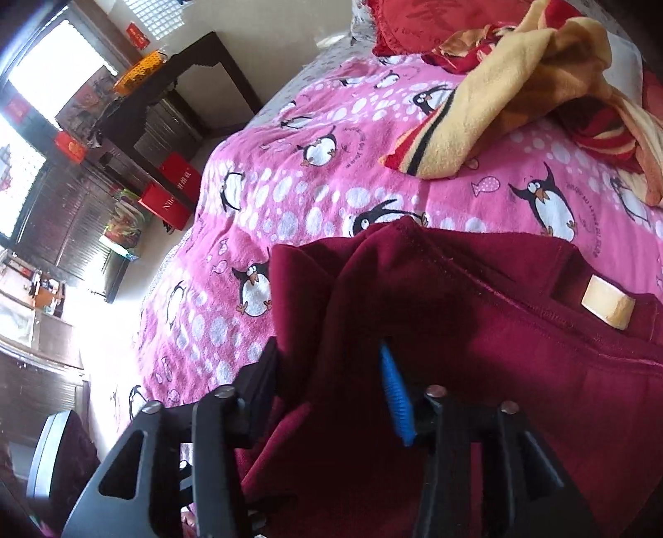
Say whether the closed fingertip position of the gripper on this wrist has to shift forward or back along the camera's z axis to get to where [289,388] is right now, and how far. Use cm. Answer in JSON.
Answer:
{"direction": "back", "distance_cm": 2.5}

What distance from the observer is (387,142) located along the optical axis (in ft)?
0.578

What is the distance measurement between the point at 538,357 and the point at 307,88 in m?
0.464

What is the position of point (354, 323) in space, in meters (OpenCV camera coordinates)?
(0.010, 0.021, 0.120)

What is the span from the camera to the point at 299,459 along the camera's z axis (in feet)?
0.319

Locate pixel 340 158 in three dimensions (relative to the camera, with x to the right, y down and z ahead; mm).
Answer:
(6, -97, 192)

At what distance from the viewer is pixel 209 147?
65.76 inches

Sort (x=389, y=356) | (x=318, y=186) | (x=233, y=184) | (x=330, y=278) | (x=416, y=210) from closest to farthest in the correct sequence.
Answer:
1. (x=389, y=356)
2. (x=330, y=278)
3. (x=416, y=210)
4. (x=318, y=186)
5. (x=233, y=184)

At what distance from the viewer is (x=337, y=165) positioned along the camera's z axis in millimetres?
192

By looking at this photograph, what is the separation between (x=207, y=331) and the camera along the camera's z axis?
0.198 meters

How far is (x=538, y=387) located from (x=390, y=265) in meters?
0.100

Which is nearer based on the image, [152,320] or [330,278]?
[330,278]

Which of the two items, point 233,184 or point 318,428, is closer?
point 318,428

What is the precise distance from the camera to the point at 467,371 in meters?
0.104

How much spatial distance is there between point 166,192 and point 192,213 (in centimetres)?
22.0

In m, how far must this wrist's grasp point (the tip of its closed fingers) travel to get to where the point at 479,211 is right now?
0.116

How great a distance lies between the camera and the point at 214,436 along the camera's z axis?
5.4 cm

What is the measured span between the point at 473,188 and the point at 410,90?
5.08 inches

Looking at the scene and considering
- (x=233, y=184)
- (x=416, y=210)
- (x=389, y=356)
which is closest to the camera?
(x=389, y=356)

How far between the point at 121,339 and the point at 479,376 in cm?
188.0

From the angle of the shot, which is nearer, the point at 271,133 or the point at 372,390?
the point at 372,390

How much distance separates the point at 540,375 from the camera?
0.279ft

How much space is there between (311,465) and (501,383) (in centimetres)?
9.9

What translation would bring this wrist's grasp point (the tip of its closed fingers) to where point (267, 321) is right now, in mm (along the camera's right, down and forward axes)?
(-51, -3, 59)

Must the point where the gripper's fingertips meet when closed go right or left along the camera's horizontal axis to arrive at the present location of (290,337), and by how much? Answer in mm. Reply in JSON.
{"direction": "left", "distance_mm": 20}

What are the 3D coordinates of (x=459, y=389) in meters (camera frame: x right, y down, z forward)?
(0.061, 0.053, 0.103)

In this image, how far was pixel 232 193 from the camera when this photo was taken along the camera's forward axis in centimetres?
25.0
